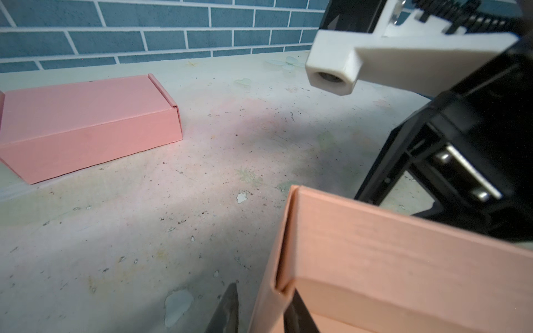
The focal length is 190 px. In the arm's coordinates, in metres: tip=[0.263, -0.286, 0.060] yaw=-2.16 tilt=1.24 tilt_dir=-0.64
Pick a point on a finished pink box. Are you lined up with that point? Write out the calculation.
Finished pink box: at (73, 126)
Where the gripper would land if lowered vertically: (247, 315)
Gap right in the image ~ -0.173 m
Gap up in the image ~ 0.133 m
Image right, in the arm's axes = (cos(yaw), sin(yaw)) = (cos(-2.16), sin(-2.16)) = (-0.556, -0.831)
Image up, in the arm's axes = (-sin(yaw), cos(yaw)) = (0.831, -0.556)
Move = gap right * image right + gap up * image up = -0.173 * (-0.556, -0.831) + 0.133 * (0.831, -0.556) = (0.207, 0.070) m
Target = tip + move = (0.263, -0.286) + (0.207, 0.070) = (0.470, -0.216) m
Length of the move = sqrt(0.207**2 + 0.070**2) = 0.219 m
Lined up (within 0.02 m)? 0.219 >= 0.02, so no
